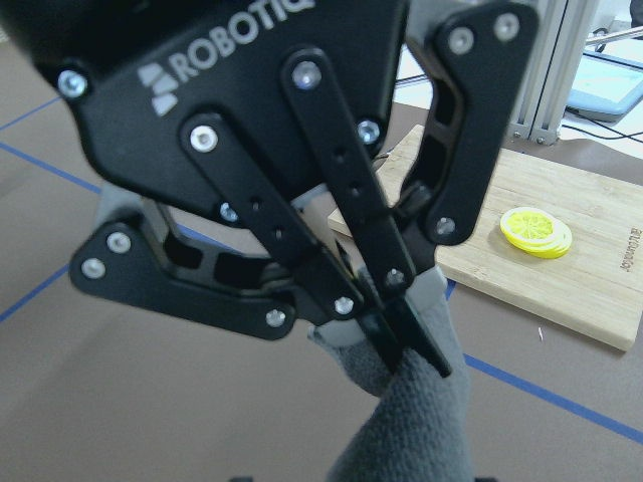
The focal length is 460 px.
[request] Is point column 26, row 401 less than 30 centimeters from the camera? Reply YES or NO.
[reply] NO.
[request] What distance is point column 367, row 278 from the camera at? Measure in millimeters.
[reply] 133 millimeters.
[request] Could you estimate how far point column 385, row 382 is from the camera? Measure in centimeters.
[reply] 14.9 centimeters.
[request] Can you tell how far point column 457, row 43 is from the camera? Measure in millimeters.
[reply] 102 millimeters.
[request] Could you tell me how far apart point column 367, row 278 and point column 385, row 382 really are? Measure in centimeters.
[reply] 3.9 centimeters.
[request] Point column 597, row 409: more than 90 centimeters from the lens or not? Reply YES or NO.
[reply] NO.
